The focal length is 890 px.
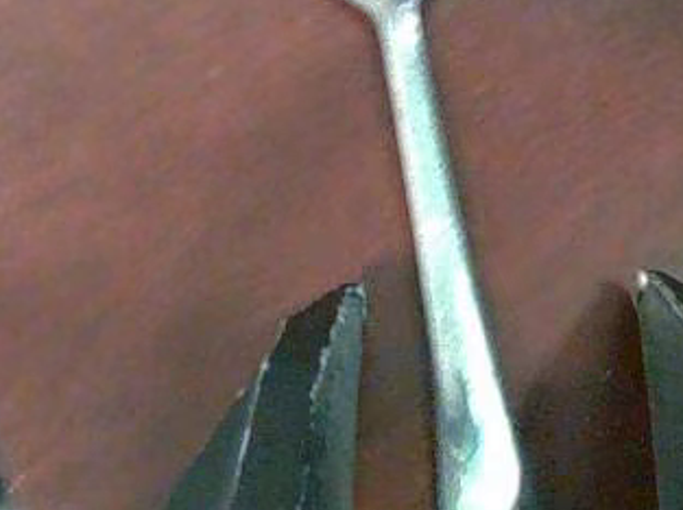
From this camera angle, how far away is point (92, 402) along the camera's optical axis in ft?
0.390

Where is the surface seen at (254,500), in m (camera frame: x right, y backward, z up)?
(-0.007, -0.073, -0.020)

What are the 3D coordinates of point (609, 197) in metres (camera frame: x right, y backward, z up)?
(0.035, -0.112, 0.008)

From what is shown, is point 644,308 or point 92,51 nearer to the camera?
point 644,308

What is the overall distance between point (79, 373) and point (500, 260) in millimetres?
57

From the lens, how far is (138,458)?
0.383 feet

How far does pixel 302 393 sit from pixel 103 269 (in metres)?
0.050

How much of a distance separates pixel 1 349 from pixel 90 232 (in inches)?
0.75

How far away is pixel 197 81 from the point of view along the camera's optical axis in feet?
0.404

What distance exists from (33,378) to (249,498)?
0.057m

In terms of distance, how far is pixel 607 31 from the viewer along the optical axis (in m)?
0.117

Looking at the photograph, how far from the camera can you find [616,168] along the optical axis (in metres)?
0.113

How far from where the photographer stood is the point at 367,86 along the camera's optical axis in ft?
0.391

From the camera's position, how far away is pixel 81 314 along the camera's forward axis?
12.2cm

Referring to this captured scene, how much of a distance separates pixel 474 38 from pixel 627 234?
3.3 centimetres

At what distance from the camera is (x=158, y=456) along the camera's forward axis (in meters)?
0.117

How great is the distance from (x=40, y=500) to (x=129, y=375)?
18 millimetres

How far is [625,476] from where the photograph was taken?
0.101m

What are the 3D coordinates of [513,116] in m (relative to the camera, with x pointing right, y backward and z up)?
(0.023, -0.115, 0.018)

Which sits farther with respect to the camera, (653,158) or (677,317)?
(653,158)

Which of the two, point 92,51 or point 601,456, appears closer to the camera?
point 601,456
